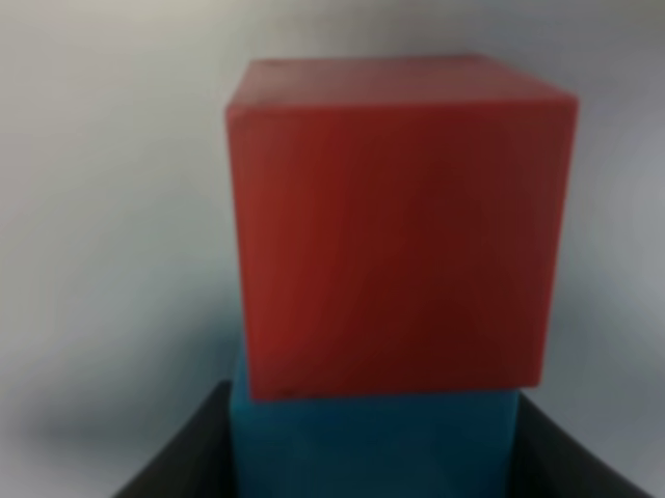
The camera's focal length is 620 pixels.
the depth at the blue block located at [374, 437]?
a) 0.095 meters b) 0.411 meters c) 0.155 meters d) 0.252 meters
a
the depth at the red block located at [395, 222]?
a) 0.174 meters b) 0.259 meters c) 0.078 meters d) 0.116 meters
c
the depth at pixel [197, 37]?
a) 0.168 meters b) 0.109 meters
b
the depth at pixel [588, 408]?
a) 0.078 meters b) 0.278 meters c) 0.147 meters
c
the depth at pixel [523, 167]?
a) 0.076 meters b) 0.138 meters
a
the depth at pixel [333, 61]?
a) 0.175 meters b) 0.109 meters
b
